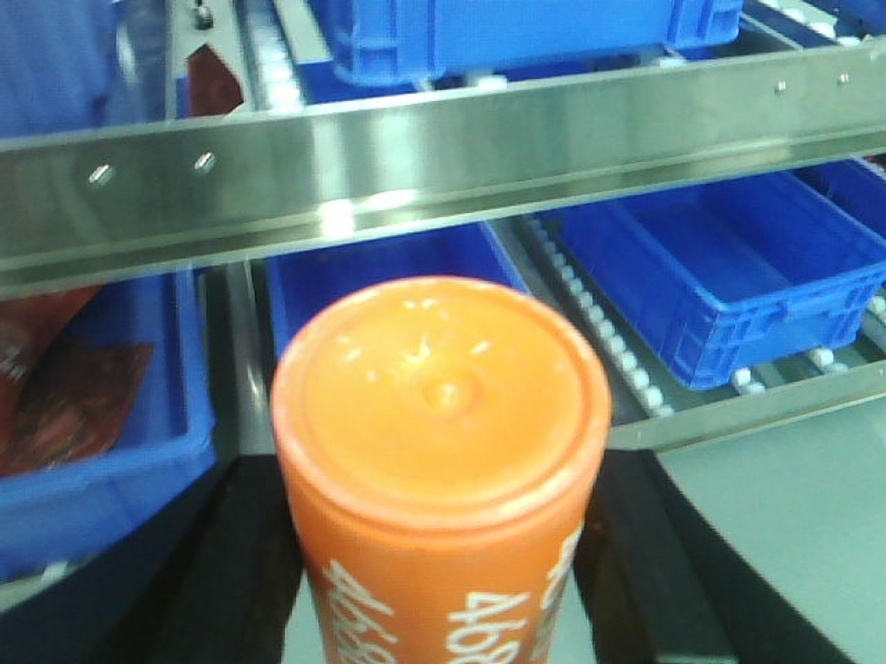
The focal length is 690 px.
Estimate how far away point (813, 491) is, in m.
1.141
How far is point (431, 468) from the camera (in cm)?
8.7
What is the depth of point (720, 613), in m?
0.077
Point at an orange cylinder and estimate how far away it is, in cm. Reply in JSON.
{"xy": [440, 403], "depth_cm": 9.4}
